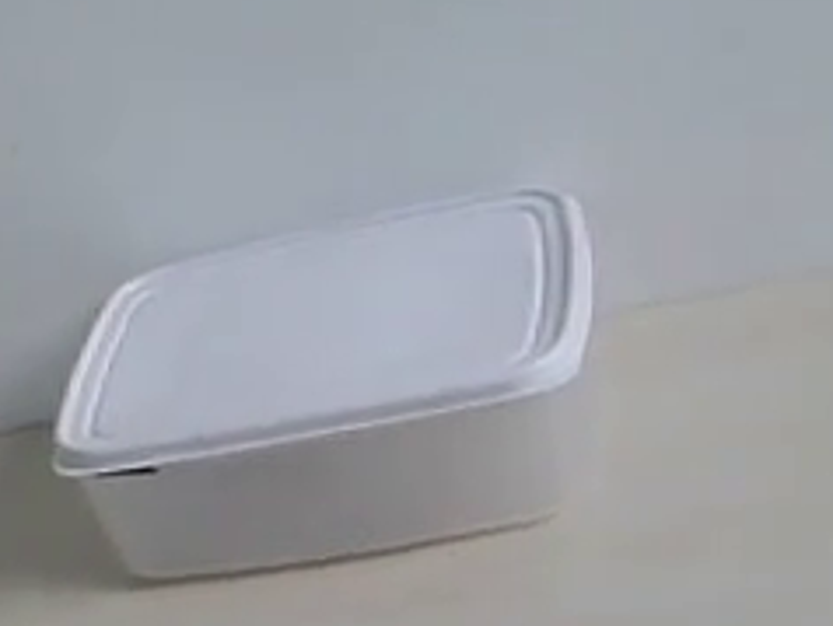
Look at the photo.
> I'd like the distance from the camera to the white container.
Roughly 574mm.
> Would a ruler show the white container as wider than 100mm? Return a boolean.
True
